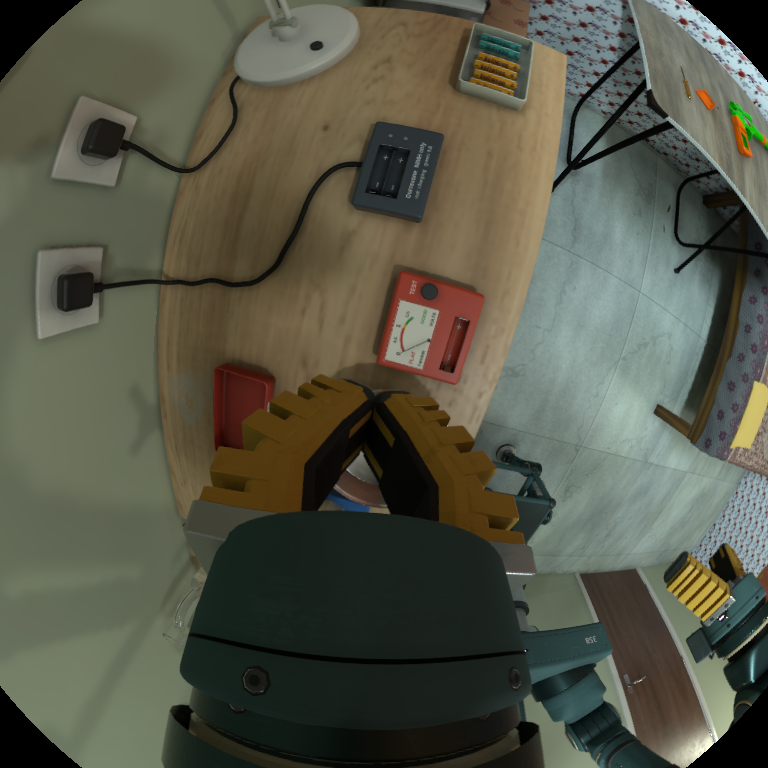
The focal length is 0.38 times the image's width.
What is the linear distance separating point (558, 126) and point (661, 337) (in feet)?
4.63

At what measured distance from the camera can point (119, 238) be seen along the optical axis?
8.14 inches

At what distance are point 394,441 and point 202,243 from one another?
34.8cm

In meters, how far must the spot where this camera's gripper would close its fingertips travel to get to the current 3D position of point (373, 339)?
0.20

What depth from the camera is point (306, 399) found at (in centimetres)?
9.4

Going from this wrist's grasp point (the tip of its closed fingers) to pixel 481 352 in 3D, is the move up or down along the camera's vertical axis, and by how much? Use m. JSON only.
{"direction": "up", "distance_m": 0.052}

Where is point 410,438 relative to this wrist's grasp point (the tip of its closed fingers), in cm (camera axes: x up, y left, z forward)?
(0.1, -1.5, -2.2)

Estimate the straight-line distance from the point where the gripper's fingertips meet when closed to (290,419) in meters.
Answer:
0.04

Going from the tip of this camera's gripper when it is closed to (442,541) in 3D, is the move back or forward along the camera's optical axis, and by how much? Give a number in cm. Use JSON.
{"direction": "back", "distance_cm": 7.5}

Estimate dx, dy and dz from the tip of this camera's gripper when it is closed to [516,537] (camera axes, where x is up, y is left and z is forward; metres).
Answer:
(-0.021, -0.040, -0.054)

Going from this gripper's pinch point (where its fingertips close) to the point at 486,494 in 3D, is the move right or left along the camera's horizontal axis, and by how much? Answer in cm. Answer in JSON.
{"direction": "right", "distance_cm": 3.5}

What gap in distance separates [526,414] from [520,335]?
35.1cm

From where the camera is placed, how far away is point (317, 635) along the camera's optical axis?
0.03 meters

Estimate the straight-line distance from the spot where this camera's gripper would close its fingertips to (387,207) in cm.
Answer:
22.0

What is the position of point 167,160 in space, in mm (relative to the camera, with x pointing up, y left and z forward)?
(277, 268, 217)

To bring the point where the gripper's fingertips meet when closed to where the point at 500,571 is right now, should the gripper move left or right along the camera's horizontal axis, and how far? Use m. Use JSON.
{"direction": "right", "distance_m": 0.028}

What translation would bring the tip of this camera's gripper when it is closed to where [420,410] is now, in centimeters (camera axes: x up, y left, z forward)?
(0.9, -2.0, -0.9)

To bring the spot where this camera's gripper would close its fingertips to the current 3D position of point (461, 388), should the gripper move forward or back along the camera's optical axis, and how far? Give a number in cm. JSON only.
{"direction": "forward", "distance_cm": 19.8}

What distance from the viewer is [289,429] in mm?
80

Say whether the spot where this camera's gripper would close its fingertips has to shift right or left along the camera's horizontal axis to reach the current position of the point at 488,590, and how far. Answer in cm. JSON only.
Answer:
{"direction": "right", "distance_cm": 2.3}
